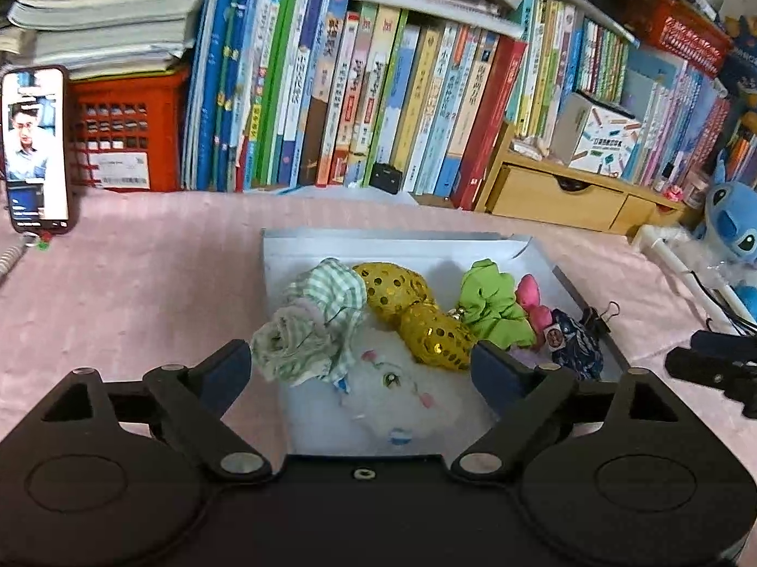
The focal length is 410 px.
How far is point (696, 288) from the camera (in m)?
0.444
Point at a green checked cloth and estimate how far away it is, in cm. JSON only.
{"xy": [307, 337], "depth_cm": 22.4}
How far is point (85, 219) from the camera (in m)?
0.345
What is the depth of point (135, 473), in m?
0.050
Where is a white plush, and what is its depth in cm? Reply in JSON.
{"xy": [400, 398], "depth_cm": 23.3}
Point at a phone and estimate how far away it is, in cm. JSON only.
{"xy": [34, 113], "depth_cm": 26.9}
